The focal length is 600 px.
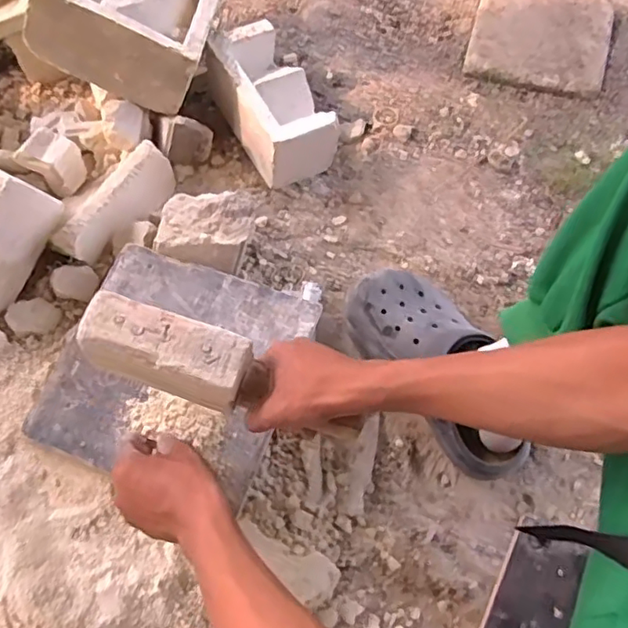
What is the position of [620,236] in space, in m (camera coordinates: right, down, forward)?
(0.230, -0.058, 0.450)

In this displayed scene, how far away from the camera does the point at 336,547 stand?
64.4cm

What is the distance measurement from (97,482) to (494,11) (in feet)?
2.828

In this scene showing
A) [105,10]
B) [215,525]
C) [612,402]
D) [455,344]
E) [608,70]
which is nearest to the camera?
[612,402]

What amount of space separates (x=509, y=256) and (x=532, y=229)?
59 millimetres

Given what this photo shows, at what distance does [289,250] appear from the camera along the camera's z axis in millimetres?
794

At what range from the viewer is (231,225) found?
69.6 cm

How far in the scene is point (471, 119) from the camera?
884mm

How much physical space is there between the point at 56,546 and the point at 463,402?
0.408 m

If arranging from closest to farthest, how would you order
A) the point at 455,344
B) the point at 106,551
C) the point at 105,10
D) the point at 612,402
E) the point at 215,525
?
the point at 612,402 < the point at 215,525 < the point at 106,551 < the point at 455,344 < the point at 105,10

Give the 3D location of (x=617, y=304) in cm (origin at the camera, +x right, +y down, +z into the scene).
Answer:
(23.0, -0.7, 45.4)

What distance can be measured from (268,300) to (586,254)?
0.334 meters

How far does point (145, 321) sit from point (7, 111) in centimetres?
58.0

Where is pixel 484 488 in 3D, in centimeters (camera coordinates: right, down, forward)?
(19.4, 19.8, 68.2)

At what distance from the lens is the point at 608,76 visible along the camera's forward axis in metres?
0.877

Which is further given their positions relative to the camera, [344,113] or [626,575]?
[344,113]

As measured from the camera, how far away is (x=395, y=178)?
84.2 cm

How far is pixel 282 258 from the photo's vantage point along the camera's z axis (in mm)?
786

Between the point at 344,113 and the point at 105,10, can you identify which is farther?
the point at 344,113

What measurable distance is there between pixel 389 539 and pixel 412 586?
0.051 metres

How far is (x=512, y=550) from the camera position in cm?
53.6

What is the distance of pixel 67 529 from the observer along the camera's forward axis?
0.579 meters
